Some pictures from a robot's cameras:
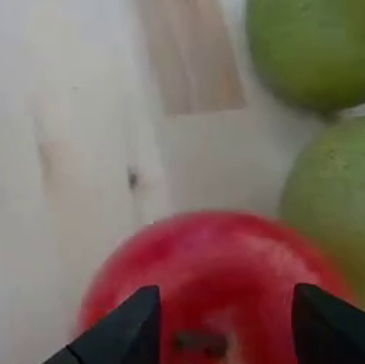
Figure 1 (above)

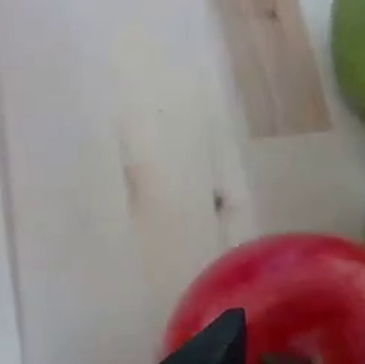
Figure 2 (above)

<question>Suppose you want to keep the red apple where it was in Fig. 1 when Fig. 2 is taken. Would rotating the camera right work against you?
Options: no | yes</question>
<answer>no</answer>
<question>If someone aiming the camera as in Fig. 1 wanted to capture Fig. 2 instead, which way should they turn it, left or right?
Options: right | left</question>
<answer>left</answer>
